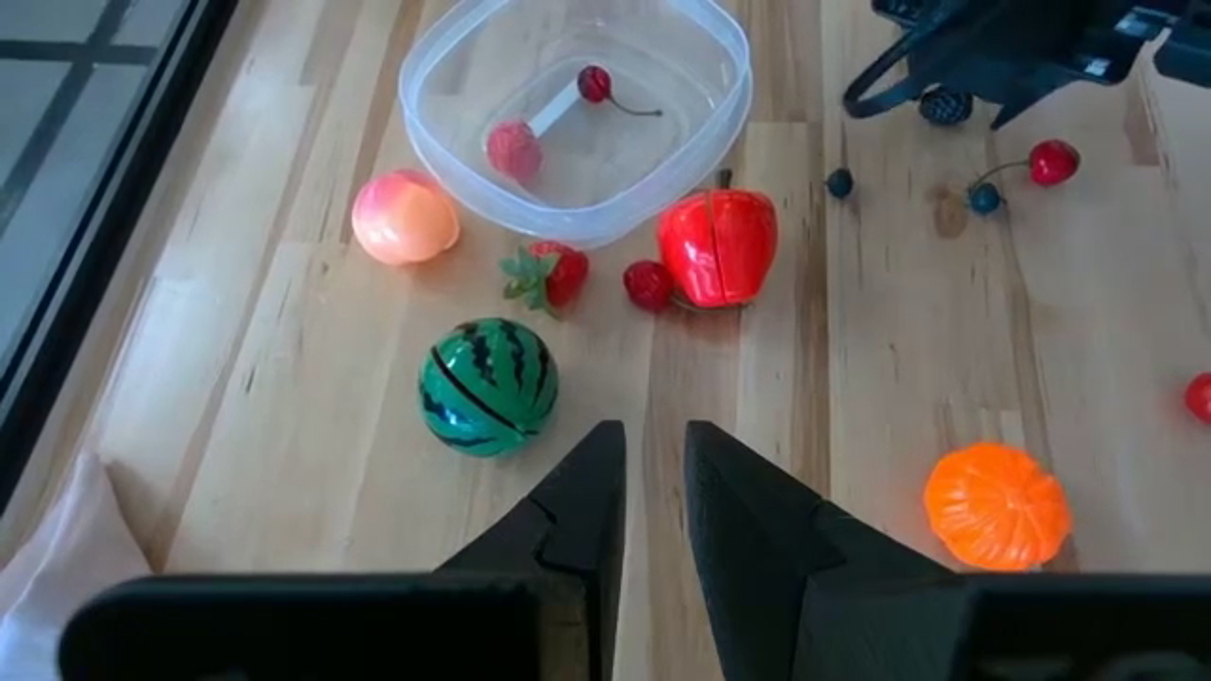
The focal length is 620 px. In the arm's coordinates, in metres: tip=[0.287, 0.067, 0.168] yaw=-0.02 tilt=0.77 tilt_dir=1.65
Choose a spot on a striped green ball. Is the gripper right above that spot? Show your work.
Striped green ball: pixel (489, 375)
Spot straight below the gripper: (673, 551)
Error right in the image: about -0.072 m
Error up in the image: about 0.064 m
Image right, in the arm's axes = (cos(yaw), sin(yaw)) = (cos(-0.02), sin(-0.02)) = (1.000, -0.020)
Image up, in the arm's axes = (-sin(yaw), cos(yaw)) = (0.020, 1.000)
Move = error right * image right + error up * image up = -0.072 * (1.000, -0.020) + 0.064 * (0.020, 1.000) = (-0.071, 0.065) m
Target = tip + move = (0.287, 0.067) + (-0.071, 0.065) = (0.216, 0.132) m
Length of the move = sqrt((-0.071)^2 + 0.065^2) = 0.096 m
Lined up (within 0.02 m)? 0.096 >= 0.02, so no
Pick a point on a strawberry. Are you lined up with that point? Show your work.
Strawberry: pixel (549, 267)
Spot straight below the gripper: (673, 551)
Error right in the image: about -0.056 m
Error up in the image: about 0.131 m
Image right, in the arm's axes = (cos(yaw), sin(yaw)) = (cos(-0.02), sin(-0.02)) = (1.000, -0.020)
Image up, in the arm's axes = (-sin(yaw), cos(yaw)) = (0.020, 1.000)
Move = error right * image right + error up * image up = -0.056 * (1.000, -0.020) + 0.131 * (0.020, 1.000) = (-0.053, 0.132) m
Target = tip + move = (0.287, 0.067) + (-0.053, 0.132) = (0.234, 0.199) m
Length of the move = sqrt((-0.053)^2 + 0.132^2) = 0.142 m
Lined up (within 0.02 m)? 0.142 >= 0.02, so no
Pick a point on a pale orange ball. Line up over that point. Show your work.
Pale orange ball: pixel (405, 218)
Spot straight below the gripper: (673, 551)
Error right in the image: about -0.128 m
Error up in the image: about 0.157 m
Image right, in the arm's axes = (cos(yaw), sin(yaw)) = (cos(-0.02), sin(-0.02)) = (1.000, -0.020)
Image up, in the arm's axes = (-sin(yaw), cos(yaw)) = (0.020, 1.000)
Move = error right * image right + error up * image up = -0.128 * (1.000, -0.020) + 0.157 * (0.020, 1.000) = (-0.125, 0.160) m
Target = tip + move = (0.287, 0.067) + (-0.125, 0.160) = (0.162, 0.227) m
Length of the move = sqrt((-0.125)^2 + 0.160^2) = 0.203 m
Lined up to begin with (within 0.02 m)? 0.203 >= 0.02, so no
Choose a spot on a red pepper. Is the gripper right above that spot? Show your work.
Red pepper: pixel (716, 233)
Spot straight below the gripper: (673, 551)
Error right in the image: about 0.025 m
Error up in the image: about 0.134 m
Image right, in the arm's axes = (cos(yaw), sin(yaw)) = (cos(-0.02), sin(-0.02)) = (1.000, -0.020)
Image up, in the arm's axes = (-sin(yaw), cos(yaw)) = (0.020, 1.000)
Move = error right * image right + error up * image up = 0.025 * (1.000, -0.020) + 0.134 * (0.020, 1.000) = (0.028, 0.134) m
Target = tip + move = (0.287, 0.067) + (0.028, 0.134) = (0.315, 0.201) m
Length of the move = sqrt(0.028^2 + 0.134^2) = 0.137 m
Lined up (within 0.02 m)? 0.137 >= 0.02, so no
